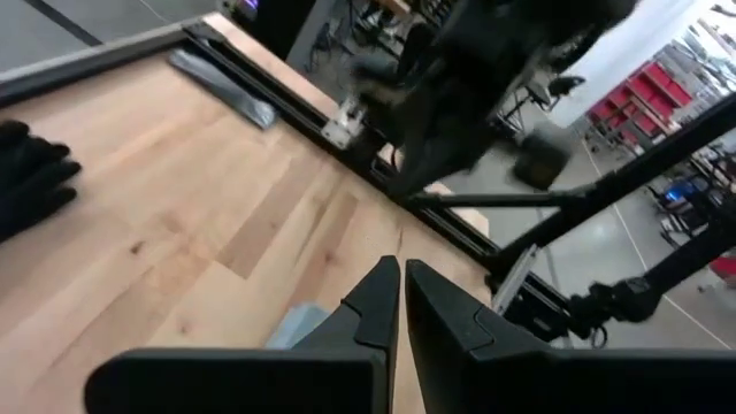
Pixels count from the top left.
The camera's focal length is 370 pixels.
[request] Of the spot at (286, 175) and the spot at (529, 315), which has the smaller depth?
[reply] The spot at (286, 175) sits closer.
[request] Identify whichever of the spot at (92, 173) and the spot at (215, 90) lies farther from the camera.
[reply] That would be the spot at (215, 90).
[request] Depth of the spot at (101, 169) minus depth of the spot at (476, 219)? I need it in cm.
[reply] I'd say -40.5 cm.
